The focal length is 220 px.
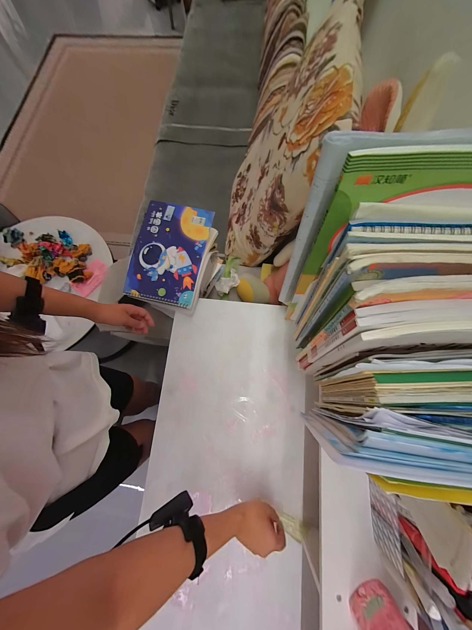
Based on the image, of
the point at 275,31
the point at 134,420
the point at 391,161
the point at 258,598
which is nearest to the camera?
the point at 391,161

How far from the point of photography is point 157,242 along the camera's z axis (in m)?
0.584

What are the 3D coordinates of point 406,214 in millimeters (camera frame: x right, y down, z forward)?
(156, -91, 199)

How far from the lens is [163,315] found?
72.7cm

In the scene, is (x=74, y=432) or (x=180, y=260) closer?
(x=74, y=432)

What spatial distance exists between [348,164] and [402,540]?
44.4 cm

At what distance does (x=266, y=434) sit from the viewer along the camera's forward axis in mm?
516

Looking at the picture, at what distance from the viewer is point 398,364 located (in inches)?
8.54

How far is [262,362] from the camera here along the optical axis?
1.841ft

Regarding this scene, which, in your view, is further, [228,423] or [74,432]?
[228,423]

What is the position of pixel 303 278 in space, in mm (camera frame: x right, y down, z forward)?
(94, -51, 300)

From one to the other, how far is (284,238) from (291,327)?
25.8 centimetres

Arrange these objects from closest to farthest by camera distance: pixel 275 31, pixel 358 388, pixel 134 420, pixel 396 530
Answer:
pixel 358 388
pixel 396 530
pixel 134 420
pixel 275 31

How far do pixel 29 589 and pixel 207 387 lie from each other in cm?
37.4

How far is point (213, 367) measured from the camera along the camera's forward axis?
0.564m

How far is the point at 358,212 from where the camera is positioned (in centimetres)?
20.2

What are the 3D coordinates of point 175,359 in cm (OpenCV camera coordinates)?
(-15.7, 11.5, 56.8)

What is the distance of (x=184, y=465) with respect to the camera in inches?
19.48

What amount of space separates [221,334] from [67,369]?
336 millimetres

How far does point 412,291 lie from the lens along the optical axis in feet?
0.594

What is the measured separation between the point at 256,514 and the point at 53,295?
55.7 cm

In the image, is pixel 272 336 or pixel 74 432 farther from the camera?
pixel 272 336

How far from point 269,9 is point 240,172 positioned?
968 millimetres
